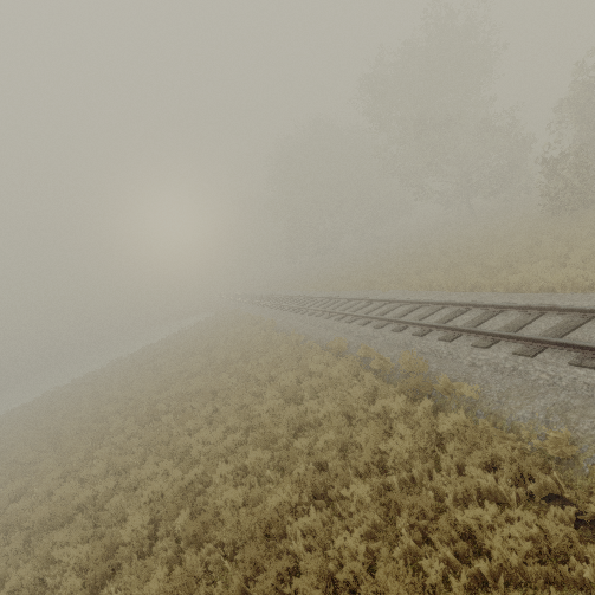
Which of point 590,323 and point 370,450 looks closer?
point 370,450

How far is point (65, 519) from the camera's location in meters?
10.1

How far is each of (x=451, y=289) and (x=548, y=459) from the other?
10.1m

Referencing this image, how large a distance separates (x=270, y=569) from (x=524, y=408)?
508 cm

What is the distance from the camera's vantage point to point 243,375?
16235 millimetres

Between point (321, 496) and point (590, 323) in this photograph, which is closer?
point (321, 496)

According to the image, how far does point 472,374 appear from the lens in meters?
8.63

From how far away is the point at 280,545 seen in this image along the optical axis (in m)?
6.44

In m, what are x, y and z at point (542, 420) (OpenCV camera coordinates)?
(4.09, 2.05, 6.50)

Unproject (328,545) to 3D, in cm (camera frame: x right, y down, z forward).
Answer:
(47, 389, 607)

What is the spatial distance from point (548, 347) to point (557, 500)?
3.45 m

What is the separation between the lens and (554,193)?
2061cm

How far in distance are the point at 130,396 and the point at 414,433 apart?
1763cm

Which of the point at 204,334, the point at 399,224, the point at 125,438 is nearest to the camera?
the point at 125,438

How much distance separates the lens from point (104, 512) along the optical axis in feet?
30.9

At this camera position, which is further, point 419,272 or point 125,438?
point 419,272

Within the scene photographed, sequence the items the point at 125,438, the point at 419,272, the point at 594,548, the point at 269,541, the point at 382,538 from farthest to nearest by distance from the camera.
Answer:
1. the point at 419,272
2. the point at 125,438
3. the point at 269,541
4. the point at 382,538
5. the point at 594,548

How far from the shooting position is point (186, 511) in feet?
26.5

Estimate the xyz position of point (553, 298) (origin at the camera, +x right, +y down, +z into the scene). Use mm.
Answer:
(7136, 20, 10756)

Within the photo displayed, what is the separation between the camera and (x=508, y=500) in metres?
5.68
